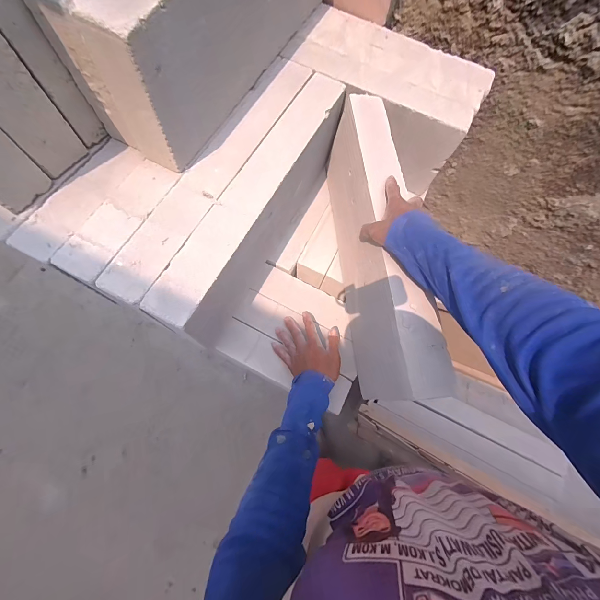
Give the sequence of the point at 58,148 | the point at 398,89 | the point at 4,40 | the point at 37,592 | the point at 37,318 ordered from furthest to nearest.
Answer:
the point at 37,318, the point at 37,592, the point at 398,89, the point at 58,148, the point at 4,40

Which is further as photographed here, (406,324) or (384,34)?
(384,34)

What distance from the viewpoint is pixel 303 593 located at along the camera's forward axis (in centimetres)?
21.1

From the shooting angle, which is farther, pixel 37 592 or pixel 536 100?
pixel 37 592

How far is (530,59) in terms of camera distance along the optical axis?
60.3 centimetres

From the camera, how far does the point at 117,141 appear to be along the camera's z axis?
1.597ft

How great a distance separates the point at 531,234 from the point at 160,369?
1.64m

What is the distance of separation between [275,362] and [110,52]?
1.704 feet

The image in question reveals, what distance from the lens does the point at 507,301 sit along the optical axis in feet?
0.98

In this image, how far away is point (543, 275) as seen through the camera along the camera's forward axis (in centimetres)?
110.0

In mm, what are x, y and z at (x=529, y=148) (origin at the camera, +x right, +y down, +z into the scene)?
(616, -406, 751)

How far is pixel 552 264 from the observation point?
1.05 metres

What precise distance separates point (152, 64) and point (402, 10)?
63.7 centimetres

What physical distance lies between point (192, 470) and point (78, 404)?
0.56 m

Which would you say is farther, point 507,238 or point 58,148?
point 507,238

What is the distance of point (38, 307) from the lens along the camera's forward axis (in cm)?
145.5

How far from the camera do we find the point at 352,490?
394 millimetres

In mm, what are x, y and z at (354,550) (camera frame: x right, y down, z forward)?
(46, 211, 235)

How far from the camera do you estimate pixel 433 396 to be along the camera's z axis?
39.9cm

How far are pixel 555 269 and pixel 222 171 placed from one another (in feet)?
4.08

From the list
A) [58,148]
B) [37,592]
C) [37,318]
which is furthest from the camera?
[37,318]

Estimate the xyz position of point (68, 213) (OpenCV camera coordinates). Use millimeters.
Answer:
(-358, -134, 432)

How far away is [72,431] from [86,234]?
4.061 feet
